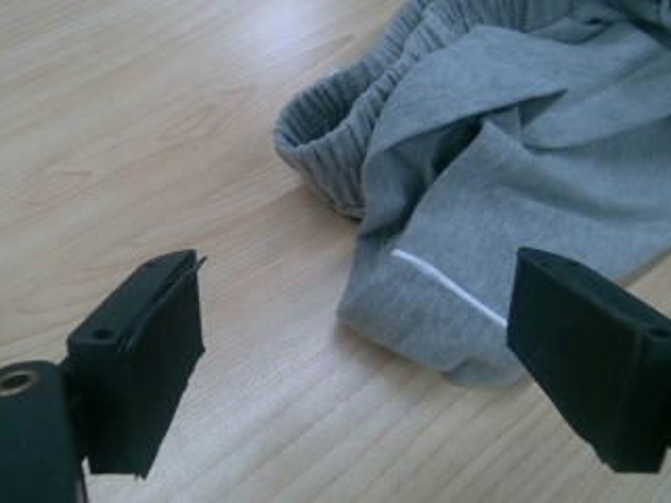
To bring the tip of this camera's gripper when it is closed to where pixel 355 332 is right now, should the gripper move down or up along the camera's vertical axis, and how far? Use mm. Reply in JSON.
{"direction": "down", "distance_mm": 26}

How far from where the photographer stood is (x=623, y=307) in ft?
0.25

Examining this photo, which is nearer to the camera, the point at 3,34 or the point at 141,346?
the point at 141,346

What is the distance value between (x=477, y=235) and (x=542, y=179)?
0.04m

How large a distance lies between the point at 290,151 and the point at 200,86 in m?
0.10

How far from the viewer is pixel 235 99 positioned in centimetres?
24.8

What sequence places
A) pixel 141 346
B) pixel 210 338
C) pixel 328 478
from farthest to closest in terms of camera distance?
pixel 210 338
pixel 328 478
pixel 141 346

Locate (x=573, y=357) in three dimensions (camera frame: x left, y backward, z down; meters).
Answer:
(-0.042, -0.084, 0.019)

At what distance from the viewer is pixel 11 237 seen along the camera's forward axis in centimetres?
20.1

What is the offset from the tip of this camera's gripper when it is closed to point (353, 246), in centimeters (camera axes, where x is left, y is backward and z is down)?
(-0.5, -9.3, -1.0)

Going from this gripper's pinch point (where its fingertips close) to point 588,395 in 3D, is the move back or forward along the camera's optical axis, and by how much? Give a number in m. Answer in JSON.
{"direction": "back", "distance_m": 0.034}

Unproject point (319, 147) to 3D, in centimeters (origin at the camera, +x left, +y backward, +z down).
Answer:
(0.7, -17.9, -4.1)

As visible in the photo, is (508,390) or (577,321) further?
(508,390)

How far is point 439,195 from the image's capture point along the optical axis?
176 mm

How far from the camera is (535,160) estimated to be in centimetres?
18.2

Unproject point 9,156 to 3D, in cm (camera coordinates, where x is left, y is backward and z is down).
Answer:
(16.8, -22.4, -4.9)

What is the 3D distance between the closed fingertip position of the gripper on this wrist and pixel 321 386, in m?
0.08

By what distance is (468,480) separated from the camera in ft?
0.54

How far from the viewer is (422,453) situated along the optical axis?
6.60 inches

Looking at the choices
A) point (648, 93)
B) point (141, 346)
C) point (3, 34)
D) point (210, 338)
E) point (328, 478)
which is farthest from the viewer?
point (3, 34)

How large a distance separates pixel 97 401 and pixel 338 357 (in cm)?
12.5

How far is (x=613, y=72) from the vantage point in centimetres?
21.9

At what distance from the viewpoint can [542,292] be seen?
0.302 feet

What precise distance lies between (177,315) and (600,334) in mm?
74

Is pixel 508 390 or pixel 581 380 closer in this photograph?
pixel 581 380

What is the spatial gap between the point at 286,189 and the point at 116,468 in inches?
6.51

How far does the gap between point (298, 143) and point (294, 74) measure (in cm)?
8.0
